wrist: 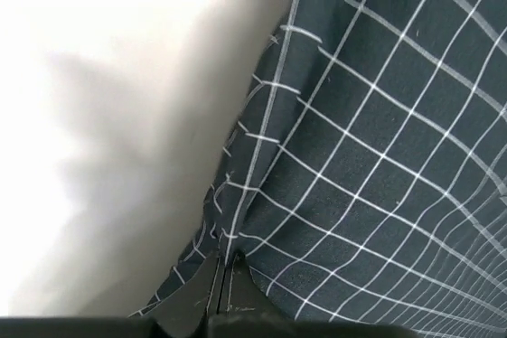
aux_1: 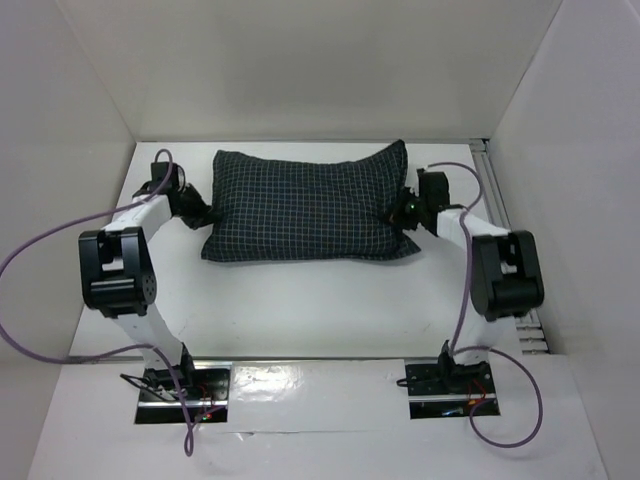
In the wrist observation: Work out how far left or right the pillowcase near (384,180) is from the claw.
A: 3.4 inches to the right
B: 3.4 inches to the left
A: 3.4 inches to the right
